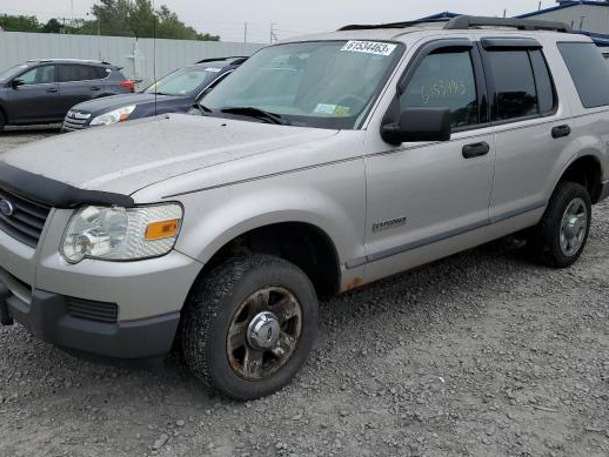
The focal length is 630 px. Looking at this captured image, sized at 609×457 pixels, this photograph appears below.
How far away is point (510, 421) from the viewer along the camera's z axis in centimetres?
307

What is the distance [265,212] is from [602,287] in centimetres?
317

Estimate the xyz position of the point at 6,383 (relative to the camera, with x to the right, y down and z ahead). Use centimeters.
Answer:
(-155, 80, 324)

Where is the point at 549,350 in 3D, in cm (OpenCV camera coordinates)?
(145, 72, 381)

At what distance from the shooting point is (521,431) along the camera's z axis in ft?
9.80

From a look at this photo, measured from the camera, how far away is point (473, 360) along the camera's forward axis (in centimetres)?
367

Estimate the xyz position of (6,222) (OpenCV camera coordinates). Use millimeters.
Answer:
(-1445, -29, 3024)

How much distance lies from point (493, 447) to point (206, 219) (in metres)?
1.63

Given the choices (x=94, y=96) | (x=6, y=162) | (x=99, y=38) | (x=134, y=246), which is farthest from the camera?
(x=99, y=38)

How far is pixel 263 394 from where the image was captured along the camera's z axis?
3157mm

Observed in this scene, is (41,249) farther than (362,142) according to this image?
No

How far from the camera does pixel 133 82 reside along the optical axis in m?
14.8

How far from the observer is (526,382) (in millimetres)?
3436

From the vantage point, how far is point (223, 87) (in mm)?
4292

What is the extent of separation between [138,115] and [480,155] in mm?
6199

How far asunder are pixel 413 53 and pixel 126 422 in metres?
2.53

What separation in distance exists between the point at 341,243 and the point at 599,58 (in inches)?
137

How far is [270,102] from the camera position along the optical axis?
381 centimetres

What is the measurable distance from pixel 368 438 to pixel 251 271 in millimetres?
927

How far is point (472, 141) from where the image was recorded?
3978 millimetres

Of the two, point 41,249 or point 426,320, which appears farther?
point 426,320

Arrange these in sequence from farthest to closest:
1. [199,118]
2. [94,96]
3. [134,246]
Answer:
[94,96], [199,118], [134,246]

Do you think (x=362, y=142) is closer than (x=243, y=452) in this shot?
No
